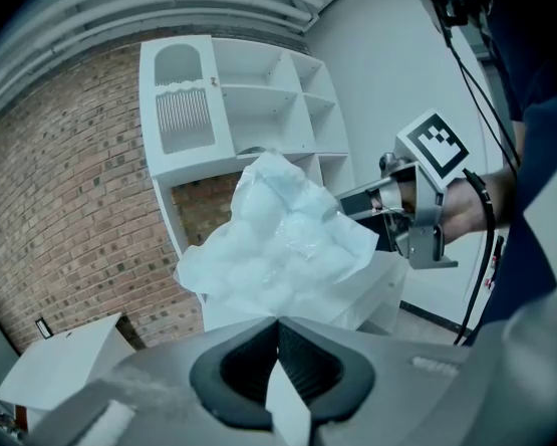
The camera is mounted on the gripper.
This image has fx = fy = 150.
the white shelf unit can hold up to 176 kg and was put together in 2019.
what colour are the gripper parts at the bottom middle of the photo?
they're black.
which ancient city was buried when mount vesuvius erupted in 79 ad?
pompeii was buried by the eruption, along with nearby towns like herculaneum.
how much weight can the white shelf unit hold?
176 kg
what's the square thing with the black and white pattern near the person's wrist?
a printed marker tag
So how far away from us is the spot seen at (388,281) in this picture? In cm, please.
50.4 centimeters, roughly.
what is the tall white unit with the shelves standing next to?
it's standing next to a brick wall.
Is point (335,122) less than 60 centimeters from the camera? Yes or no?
no
